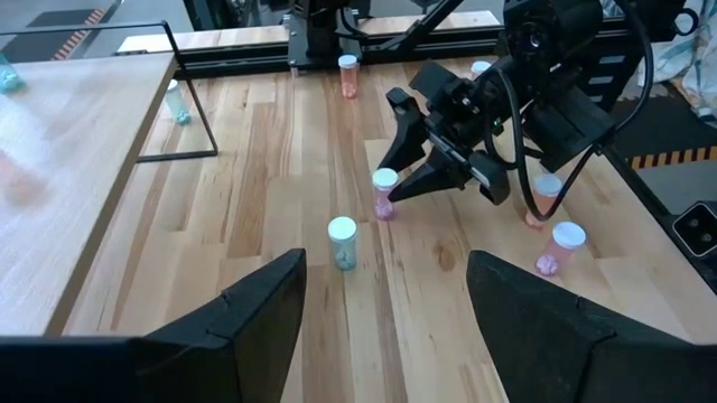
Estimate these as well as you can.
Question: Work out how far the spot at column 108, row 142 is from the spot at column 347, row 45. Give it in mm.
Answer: 427 mm.

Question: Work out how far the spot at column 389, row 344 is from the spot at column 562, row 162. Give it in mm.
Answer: 224 mm.

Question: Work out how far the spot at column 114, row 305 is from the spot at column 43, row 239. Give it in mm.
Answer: 156 mm.

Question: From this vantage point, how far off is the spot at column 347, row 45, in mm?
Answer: 607 mm.

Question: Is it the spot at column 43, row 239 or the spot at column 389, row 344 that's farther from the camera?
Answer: The spot at column 389, row 344.

